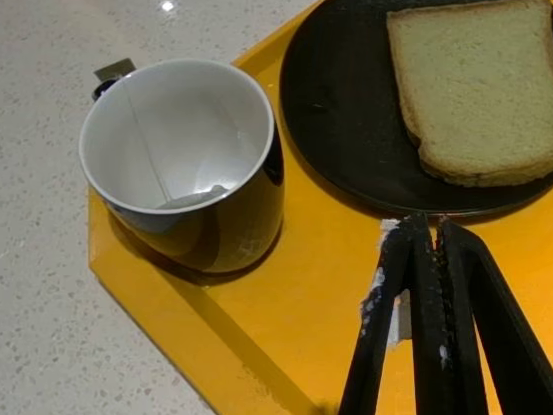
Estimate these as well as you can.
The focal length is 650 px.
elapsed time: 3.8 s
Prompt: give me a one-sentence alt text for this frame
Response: A gripper hovers over a yellow tray holding a mug with a tea bag and a dark plate of sliced bread.

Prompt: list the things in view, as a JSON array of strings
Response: ["mug", "tea bag", "sliced bread", "black plate", "yellow tray", "speckled countertop", "black gripper"]

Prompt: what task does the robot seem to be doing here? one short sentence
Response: It seems to be preparing or serving a simple breakfast of tea and bread on a tray.

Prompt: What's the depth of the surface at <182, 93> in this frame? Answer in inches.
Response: 13.6 inches

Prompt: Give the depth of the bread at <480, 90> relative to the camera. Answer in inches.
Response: 15.7 inches

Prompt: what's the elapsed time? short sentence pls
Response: The elapsed time is 3.8 s.

